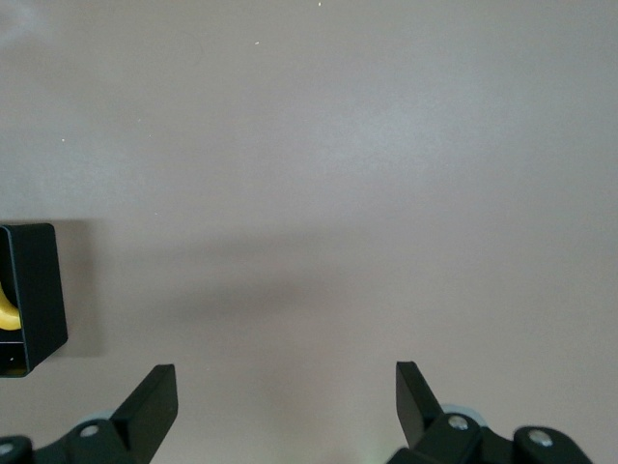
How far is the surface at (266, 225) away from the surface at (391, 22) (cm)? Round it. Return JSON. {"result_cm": 37}
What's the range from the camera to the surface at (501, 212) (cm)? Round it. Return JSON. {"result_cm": 60}
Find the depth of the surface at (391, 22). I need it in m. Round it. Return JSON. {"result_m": 0.57}
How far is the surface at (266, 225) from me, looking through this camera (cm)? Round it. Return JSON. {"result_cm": 63}
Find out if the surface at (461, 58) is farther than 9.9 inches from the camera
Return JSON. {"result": true}
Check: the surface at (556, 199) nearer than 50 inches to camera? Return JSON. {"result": true}
